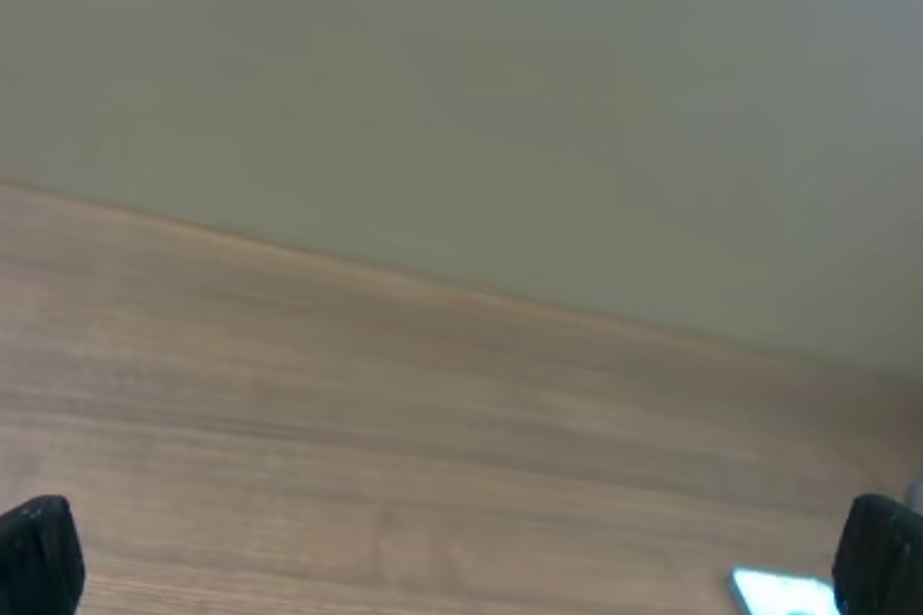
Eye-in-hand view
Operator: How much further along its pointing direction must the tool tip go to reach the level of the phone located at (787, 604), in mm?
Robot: About 228 mm.
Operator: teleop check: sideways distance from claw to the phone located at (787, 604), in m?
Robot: I'd say 0.177 m to the right.
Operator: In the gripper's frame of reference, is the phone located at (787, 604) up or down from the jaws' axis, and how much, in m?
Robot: Move the gripper 0.284 m down.
